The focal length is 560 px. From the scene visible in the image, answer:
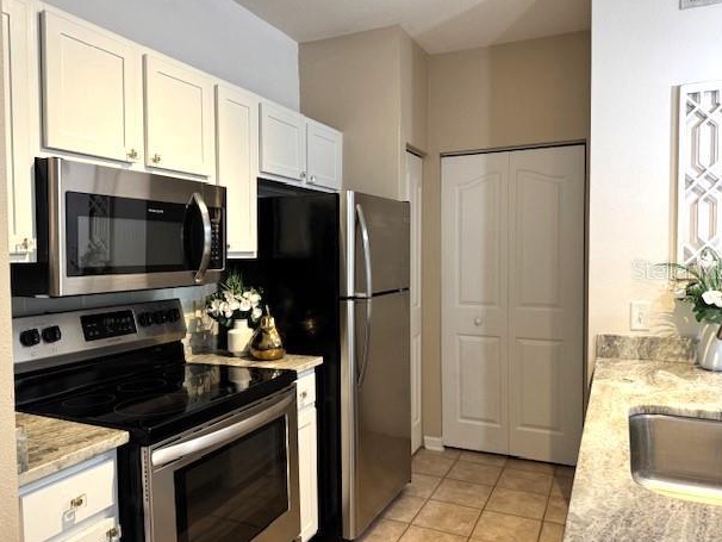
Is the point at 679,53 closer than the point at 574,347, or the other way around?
the point at 679,53

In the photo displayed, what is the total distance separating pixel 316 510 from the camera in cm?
252

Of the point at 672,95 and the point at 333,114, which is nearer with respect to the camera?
the point at 672,95

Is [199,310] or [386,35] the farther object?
[386,35]

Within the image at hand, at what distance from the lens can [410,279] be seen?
341 cm

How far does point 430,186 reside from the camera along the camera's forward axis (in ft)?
12.4

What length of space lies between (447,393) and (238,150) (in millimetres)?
2242

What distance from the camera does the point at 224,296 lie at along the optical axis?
2497mm

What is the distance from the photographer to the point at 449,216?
12.3 ft

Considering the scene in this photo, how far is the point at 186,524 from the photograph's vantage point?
1.70m

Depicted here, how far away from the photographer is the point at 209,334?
268cm

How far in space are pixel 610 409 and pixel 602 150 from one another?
4.20 feet

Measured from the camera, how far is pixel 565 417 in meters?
3.50

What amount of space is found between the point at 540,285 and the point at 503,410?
85 centimetres

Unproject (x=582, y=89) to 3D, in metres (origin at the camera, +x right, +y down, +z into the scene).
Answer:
(1.30, -1.07, 3.32)

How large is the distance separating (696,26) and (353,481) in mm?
2454

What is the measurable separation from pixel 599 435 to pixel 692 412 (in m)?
0.51

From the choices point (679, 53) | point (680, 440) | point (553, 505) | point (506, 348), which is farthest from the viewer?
point (506, 348)

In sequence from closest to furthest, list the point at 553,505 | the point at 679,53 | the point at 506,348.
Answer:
the point at 679,53
the point at 553,505
the point at 506,348

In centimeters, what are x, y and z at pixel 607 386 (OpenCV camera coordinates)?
(88, 41, 202)

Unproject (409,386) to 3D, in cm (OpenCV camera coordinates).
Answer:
(26, 63, 308)

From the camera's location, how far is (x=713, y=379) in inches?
84.4

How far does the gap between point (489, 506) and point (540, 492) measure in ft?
1.20
